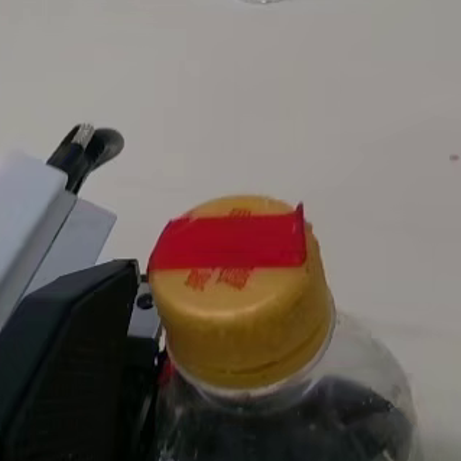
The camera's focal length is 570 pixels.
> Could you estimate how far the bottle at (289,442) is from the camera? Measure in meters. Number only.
0.108
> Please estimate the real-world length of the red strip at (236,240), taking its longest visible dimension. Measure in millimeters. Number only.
25
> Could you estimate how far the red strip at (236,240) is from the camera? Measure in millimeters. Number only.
93
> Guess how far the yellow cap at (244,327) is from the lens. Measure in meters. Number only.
0.083
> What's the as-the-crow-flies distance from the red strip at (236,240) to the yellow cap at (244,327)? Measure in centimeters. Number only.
1.6
